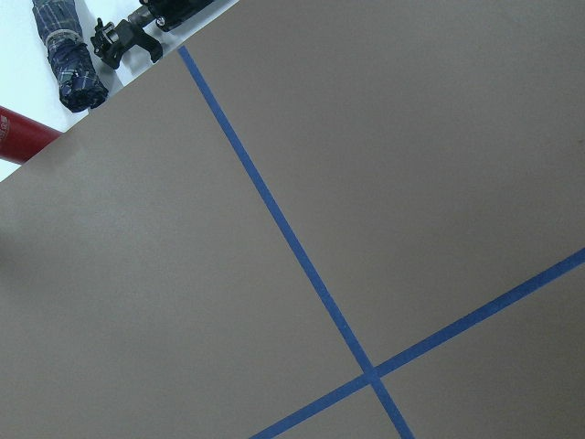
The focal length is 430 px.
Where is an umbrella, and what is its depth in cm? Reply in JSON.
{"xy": [82, 91], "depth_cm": 56.5}
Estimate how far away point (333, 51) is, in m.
0.427
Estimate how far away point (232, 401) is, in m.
0.408
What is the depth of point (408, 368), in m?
0.372
